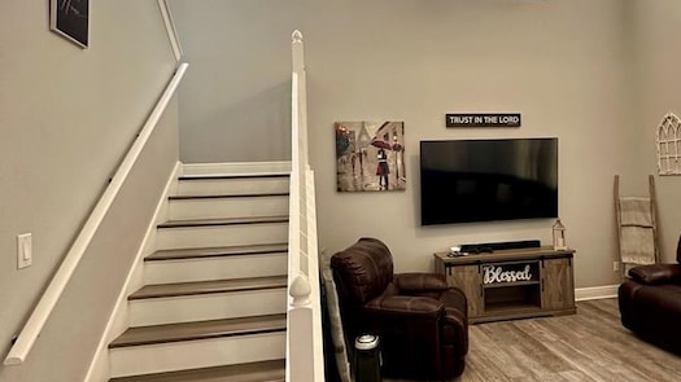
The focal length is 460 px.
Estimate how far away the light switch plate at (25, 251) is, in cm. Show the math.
Endpoints: (25, 233), (25, 269)
Physical size ≈ 13.0 cm
Size in the image = 269 - 233 = 36 px
Depth = focal length × physical size / size in the image = 460 × 13.0 / 36 = 166.1 cm
